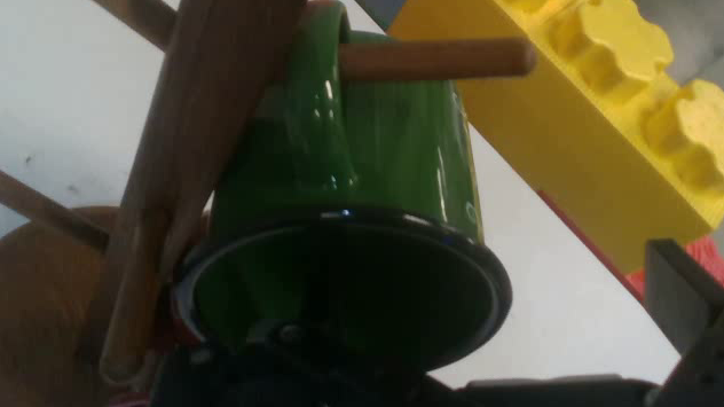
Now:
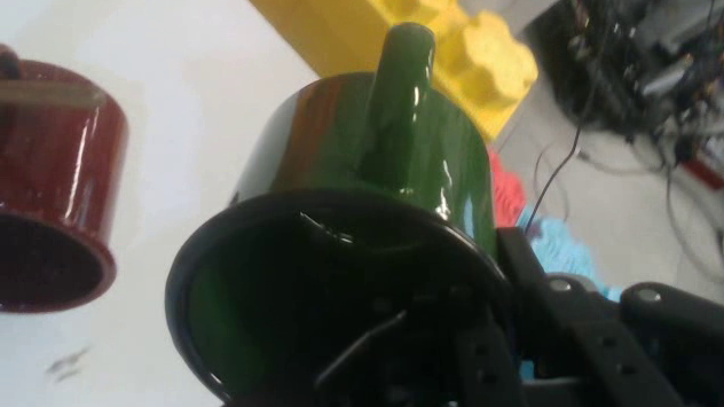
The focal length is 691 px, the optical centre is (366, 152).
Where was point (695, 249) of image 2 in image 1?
out of view
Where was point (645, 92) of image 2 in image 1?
out of view
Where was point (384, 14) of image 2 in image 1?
[582, 90]
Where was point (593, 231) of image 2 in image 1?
out of view
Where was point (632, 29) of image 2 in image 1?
out of view
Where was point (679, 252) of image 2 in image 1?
out of view
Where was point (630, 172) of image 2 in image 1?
out of view
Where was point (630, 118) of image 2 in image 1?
out of view
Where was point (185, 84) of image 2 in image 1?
hidden
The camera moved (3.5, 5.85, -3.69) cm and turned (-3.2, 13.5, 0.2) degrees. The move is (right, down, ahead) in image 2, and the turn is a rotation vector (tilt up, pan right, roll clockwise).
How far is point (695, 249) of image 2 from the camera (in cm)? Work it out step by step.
Same point in image 1: out of view, so can't triangulate
Estimated depth ≈ 232.8 cm
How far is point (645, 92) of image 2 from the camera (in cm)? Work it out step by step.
Same point in image 1: out of view, so can't triangulate
Estimated depth ≈ 233.6 cm
